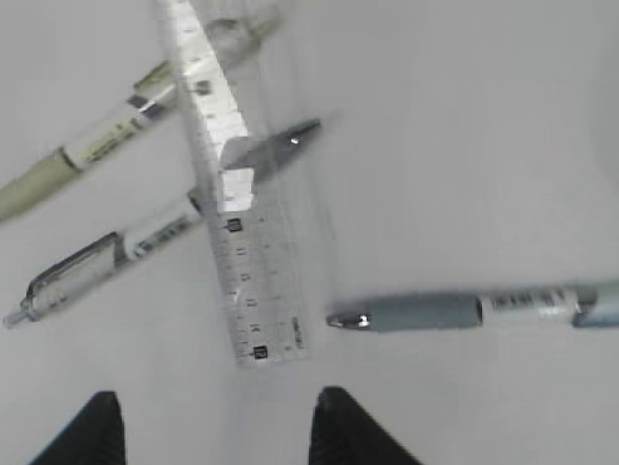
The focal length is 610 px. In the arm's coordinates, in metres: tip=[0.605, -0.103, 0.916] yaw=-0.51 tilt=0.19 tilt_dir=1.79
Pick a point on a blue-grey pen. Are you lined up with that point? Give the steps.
Blue-grey pen: pixel (468, 308)
Spot straight below the gripper: (249, 254)
Offset right in the picture ~ 0.082 m
Offset up in the picture ~ -0.016 m
Picture right, in the arm's axes = (cos(yaw), sin(yaw)) = (cos(-0.51), sin(-0.51)) = (0.873, -0.488)
Picture up, in the arm's axes = (-sin(yaw), cos(yaw)) = (0.488, 0.873)
Move = offset right * picture right + offset up * picture up = 0.082 * (0.873, -0.488) + (-0.016) * (0.488, 0.873) = (0.064, -0.054) m
Target = tip + move = (0.605, -0.103) + (0.064, -0.054) = (0.669, -0.157) m
Distance to move = sqrt(0.064**2 + (-0.054)**2) = 0.084 m
Lined up (within 0.02 m)? 0.084 >= 0.02, so no
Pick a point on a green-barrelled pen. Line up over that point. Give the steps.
Green-barrelled pen: pixel (86, 151)
Spot straight below the gripper: (249, 254)
Offset right in the picture ~ -0.062 m
Offset up in the picture ~ 0.040 m
Picture right, in the arm's axes = (cos(yaw), sin(yaw)) = (cos(-0.51), sin(-0.51)) = (0.873, -0.488)
Picture up, in the arm's axes = (-sin(yaw), cos(yaw)) = (0.488, 0.873)
Move = offset right * picture right + offset up * picture up = -0.062 * (0.873, -0.488) + 0.040 * (0.488, 0.873) = (-0.035, 0.065) m
Target = tip + move = (0.605, -0.103) + (-0.035, 0.065) = (0.570, -0.038) m
Distance to move = sqrt((-0.035)**2 + 0.065**2) = 0.074 m
Lined up already (within 0.02 m)? 0.074 >= 0.02, so no
